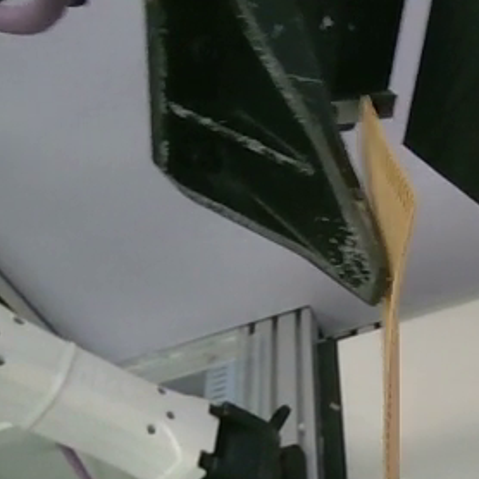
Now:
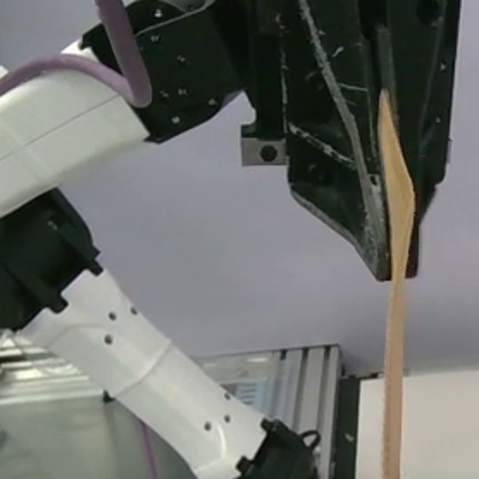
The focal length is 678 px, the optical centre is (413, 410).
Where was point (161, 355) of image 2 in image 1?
[69, 364]
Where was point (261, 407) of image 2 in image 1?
[232, 392]
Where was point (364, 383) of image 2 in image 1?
[342, 343]
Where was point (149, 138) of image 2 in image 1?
moved
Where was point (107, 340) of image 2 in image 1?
out of view
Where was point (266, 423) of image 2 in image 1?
[214, 408]
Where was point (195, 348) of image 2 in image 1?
[157, 341]
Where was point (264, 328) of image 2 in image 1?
[224, 303]
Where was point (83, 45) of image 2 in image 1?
out of view
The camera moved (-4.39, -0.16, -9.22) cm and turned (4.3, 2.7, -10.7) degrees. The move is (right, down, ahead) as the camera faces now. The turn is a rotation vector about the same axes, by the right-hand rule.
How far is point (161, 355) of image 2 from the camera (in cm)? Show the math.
In image 1: (69, 364)
Lens distortion: small
Without the rotation = (69, 364) rotated by (-4.3, -2.7, 10.7) degrees = (40, 347)
Parallax in x = 40 - 161 = -121 px
Pixels from centre = 40 - 413 = -373 px
Depth = (focal length × move right - pixels from centre × move ahead) / parallax = (678 × (-4.39) - (-373) × (-9.22)) / (-121) = (-2976.42 - 3439.06) / (-121) = -6415.48 / (-121) = 53.0 cm
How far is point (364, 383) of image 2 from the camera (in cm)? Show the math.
In image 1: (342, 343)
Lens distortion: small
Without the rotation = (342, 343) rotated by (-4.3, -2.7, 10.7) degrees = (319, 379)
Parallax in x = 319 - 364 = -45 px
Pixels from centre = 319 - 413 = -94 px
Depth = (focal length × move right - pixels from centre × move ahead) / parallax = (678 × (-4.39) - (-94) × (-9.22)) / (-45) = (-2976.42 - 866.68) / (-45) = -3843.1 / (-45) = 85.4 cm
